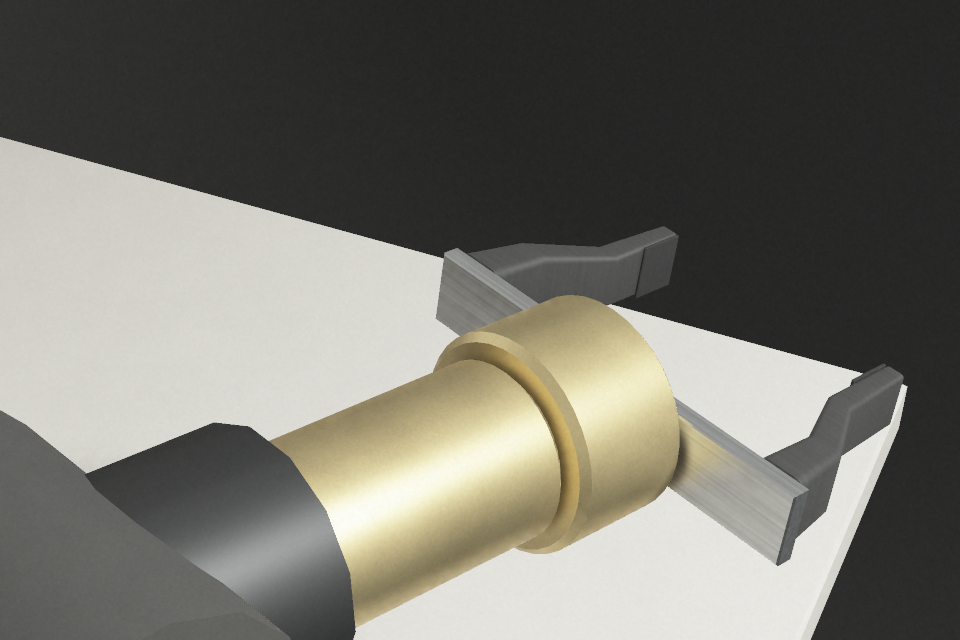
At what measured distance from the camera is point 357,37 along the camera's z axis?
2.644 metres

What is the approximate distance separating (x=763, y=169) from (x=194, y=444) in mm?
2004

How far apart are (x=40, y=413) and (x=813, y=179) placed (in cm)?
163.2

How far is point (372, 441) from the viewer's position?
481 millimetres

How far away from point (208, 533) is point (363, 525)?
44 mm

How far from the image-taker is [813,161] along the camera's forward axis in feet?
7.979

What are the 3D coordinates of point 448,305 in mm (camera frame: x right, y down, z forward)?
(-9, -4, 587)

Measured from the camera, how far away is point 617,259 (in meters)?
0.598

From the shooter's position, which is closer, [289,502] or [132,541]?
[132,541]

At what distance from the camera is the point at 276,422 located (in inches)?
35.19

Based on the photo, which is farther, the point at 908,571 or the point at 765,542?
the point at 908,571

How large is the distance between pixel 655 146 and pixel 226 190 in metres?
0.526

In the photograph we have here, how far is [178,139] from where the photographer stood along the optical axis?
7.914ft

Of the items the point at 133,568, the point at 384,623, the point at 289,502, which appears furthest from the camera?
the point at 384,623

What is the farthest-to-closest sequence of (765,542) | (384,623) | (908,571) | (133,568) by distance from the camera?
(908,571) → (384,623) → (765,542) → (133,568)

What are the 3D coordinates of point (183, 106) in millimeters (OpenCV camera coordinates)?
(-366, -264, 2477)

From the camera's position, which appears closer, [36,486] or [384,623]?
[36,486]

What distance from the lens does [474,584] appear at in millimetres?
814

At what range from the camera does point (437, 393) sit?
0.500 m

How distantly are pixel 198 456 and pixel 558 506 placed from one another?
0.106m

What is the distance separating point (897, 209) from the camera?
92.54 inches

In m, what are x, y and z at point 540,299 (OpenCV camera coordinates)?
(0.018, -0.006, 0.597)

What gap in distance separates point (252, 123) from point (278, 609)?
2.046 metres
